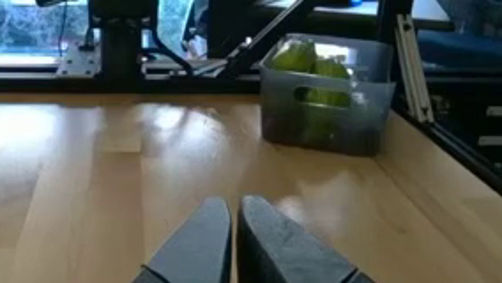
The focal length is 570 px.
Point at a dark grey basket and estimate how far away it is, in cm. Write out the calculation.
Position in the image: (342, 130)
Edge pixels: (262, 87), (392, 101)
Apparent size = √((392 − 262)² + (101 − 87)²) = 131 px
Physical size ≈ 13.2 cm
Distance from the camera = focal length × physical size / apparent size = 570 × 13.2 / 131 = 57.4 cm
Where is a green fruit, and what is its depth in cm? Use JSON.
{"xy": [294, 59], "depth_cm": 65.8}
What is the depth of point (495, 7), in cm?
85.6
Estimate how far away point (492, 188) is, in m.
0.554
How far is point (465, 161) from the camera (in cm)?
60.9
